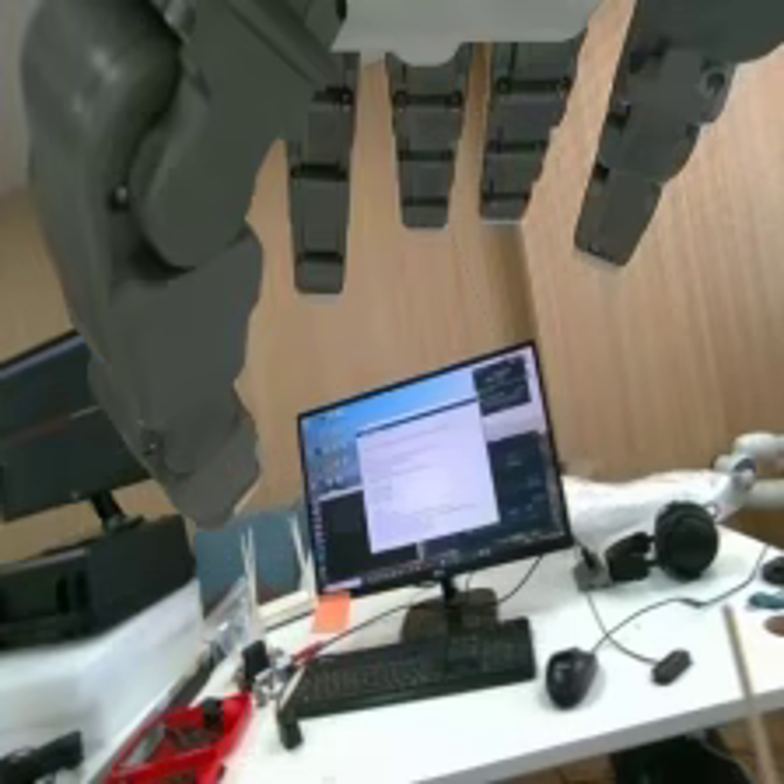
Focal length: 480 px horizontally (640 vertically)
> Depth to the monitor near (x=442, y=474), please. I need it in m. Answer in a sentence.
In camera coordinates, the monitor near (x=442, y=474) has a depth of 1.010 m.
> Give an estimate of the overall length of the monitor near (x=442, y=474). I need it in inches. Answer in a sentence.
The span of the monitor near (x=442, y=474) along its longest direction is 20.6 in.
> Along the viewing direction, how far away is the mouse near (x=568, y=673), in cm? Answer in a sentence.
Measured from the camera, the mouse near (x=568, y=673) is 65.9 cm away.
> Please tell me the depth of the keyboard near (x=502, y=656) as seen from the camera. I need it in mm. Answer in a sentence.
The estimated depth of the keyboard near (x=502, y=656) from the camera is 775 mm.
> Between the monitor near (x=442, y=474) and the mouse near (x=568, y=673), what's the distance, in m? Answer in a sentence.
The mouse near (x=568, y=673) lies at a distance from the monitor near (x=442, y=474) of about 0.412 m.
